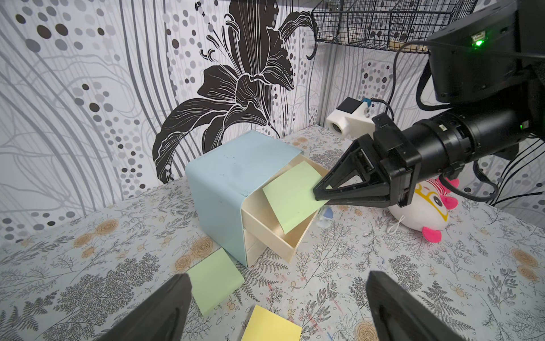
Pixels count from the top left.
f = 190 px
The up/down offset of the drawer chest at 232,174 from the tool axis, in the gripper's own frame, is 5.0 centimeters down.
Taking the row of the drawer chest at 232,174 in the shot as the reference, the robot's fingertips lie below it.
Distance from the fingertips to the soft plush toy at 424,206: 43.2 centimeters.
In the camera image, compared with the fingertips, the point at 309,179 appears higher.
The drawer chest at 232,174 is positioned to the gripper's left.
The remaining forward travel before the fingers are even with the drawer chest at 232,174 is 20.0 centimeters.
